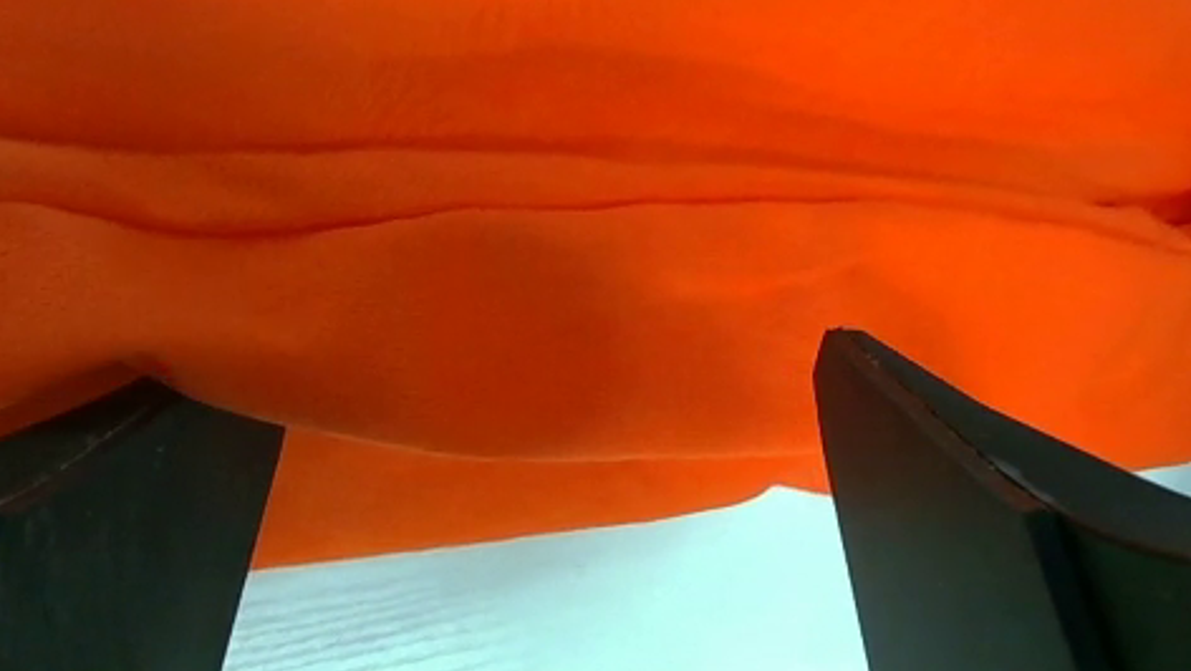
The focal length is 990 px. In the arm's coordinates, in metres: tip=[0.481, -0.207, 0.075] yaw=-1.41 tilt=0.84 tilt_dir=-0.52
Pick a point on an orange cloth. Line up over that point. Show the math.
Orange cloth: pixel (480, 157)
Where the gripper would land: (467, 301)
Offset right in the image ≈ 0.010 m
Offset up in the image ≈ 0.022 m
Image right, in the arm's axes = (cos(yaw), sin(yaw)) = (cos(-1.41), sin(-1.41)) = (0.160, -0.987)
Image up, in the arm's axes = (-sin(yaw), cos(yaw)) = (0.987, 0.160)
Move = offset right * image right + offset up * image up = 0.010 * (0.160, -0.987) + 0.022 * (0.987, 0.160) = (0.023, -0.006) m
New position = tip + move = (0.481, -0.207) + (0.023, -0.006) = (0.504, -0.213) m
Length of the move = sqrt(0.023^2 + (-0.006)^2) = 0.024 m
Lined up before the move (within 0.02 m)? 0.024 >= 0.02, so no
